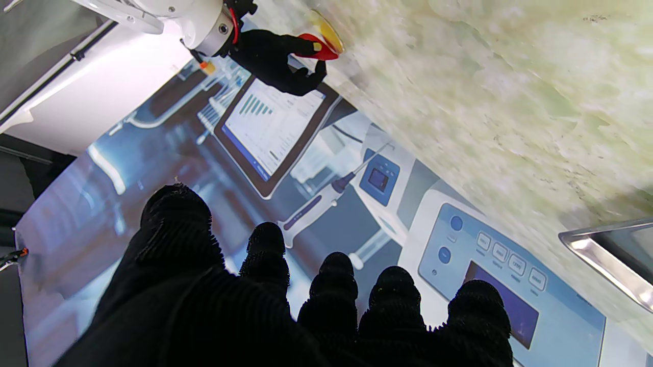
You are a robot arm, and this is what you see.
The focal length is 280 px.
far object the tray @ (607, 258) vs the red paper @ (328, 53) = the red paper
the red paper @ (328, 53) to the spot at pixel (387, 96) straight line = 12 cm
the spot at pixel (387, 96) camera distance = 48 cm
distance from camera to the spot at pixel (520, 287) = 53 cm
depth at the spot at pixel (452, 118) = 35 cm
range the spot at pixel (309, 180) to the tray @ (607, 258) = 60 cm
